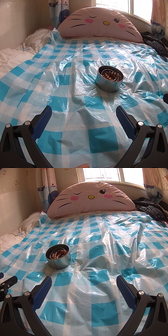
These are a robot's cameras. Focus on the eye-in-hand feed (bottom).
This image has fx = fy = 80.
1. What depth does the camera see the tin @ (59, 262) at, in metres?
0.263 m.
2. What depth does the camera see the beads @ (59, 254) at, in metres?
0.303 m.
3. What depth does the camera see the spot at (43, 212) at, in metres?
0.700 m.
